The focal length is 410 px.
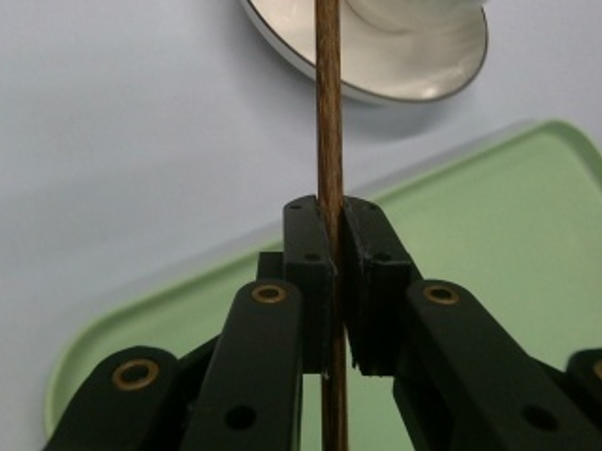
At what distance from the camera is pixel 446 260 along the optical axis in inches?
9.39

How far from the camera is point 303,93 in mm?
248

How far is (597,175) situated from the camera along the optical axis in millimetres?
314

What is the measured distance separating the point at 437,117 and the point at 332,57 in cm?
20.5

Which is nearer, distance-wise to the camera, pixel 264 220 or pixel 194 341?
pixel 194 341

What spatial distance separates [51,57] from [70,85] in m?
0.018

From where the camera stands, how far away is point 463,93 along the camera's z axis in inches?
11.92

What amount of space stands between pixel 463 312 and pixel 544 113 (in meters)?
0.325

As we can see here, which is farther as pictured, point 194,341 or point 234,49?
point 234,49

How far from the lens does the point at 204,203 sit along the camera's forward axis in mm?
202

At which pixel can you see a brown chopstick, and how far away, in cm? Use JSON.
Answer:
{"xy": [326, 113], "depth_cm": 9.9}

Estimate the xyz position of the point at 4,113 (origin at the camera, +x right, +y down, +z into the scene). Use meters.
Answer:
(-0.136, -0.051, 0.182)

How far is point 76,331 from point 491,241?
0.761 ft

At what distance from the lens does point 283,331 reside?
0.209 feet

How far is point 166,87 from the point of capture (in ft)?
0.709

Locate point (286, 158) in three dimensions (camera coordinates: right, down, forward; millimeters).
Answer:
(-8, -37, 228)

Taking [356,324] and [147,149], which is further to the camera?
[147,149]

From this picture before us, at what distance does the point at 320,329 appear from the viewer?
0.080m
